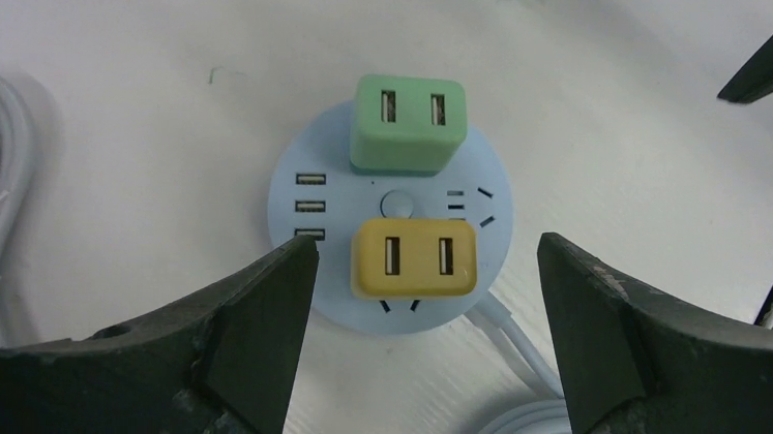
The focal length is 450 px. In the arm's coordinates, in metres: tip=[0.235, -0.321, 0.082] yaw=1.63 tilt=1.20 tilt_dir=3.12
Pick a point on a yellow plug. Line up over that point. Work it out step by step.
Yellow plug: at (412, 253)
Spot straight below the gripper: (427, 243)
Gap right in the picture ≈ -0.005 m
Gap up in the picture ≈ -0.004 m
Picture right, in the arm's axes = (cos(yaw), sin(yaw)) = (cos(1.63), sin(1.63)) = (-0.059, 0.998)
Picture up, in the arm's axes = (-sin(yaw), cos(yaw)) = (-0.998, -0.059)
Move = gap right × picture right + gap up × picture up = -0.005 × (-0.059, 0.998) + (-0.004) × (-0.998, -0.059) = (0.004, -0.005) m
New position = tip + move = (0.235, -0.321) + (0.004, -0.005) = (0.239, -0.326) m
Distance to move = √(0.004² + (-0.005)²) = 0.006 m
Lined up before the move (within 0.02 m)? 0.006 < 0.02, so yes
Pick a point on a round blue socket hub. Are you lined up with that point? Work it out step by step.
Round blue socket hub: at (464, 193)
Spot straight below the gripper: (427, 243)
Gap right in the picture ≈ 0.025 m
Gap up in the picture ≈ 0.032 m
Picture right, in the arm's axes = (cos(yaw), sin(yaw)) = (cos(1.63), sin(1.63)) = (-0.059, 0.998)
Picture up, in the arm's axes = (-sin(yaw), cos(yaw)) = (-0.998, -0.059)
Move = gap right × picture right + gap up × picture up = 0.025 × (-0.059, 0.998) + 0.032 × (-0.998, -0.059) = (-0.033, 0.023) m
New position = tip + move = (0.235, -0.321) + (-0.033, 0.023) = (0.202, -0.298) m
Distance to move = √((-0.033)² + 0.023²) = 0.040 m
Lined up (within 0.02 m)? 0.040 ≥ 0.02, so no
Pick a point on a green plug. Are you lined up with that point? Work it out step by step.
Green plug: at (409, 126)
Spot straight below the gripper: (427, 243)
Gap right in the picture ≈ -0.007 m
Gap up in the picture ≈ 0.040 m
Picture right, in the arm's axes = (cos(yaw), sin(yaw)) = (cos(1.63), sin(1.63)) = (-0.059, 0.998)
Picture up, in the arm's axes = (-sin(yaw), cos(yaw)) = (-0.998, -0.059)
Move = gap right × picture right + gap up × picture up = -0.007 × (-0.059, 0.998) + 0.040 × (-0.998, -0.059) = (-0.040, -0.009) m
New position = tip + move = (0.235, -0.321) + (-0.040, -0.009) = (0.195, -0.330) m
Distance to move = √((-0.040)² + (-0.009)²) = 0.041 m
Lined up (within 0.02 m)? 0.041 ≥ 0.02, so no
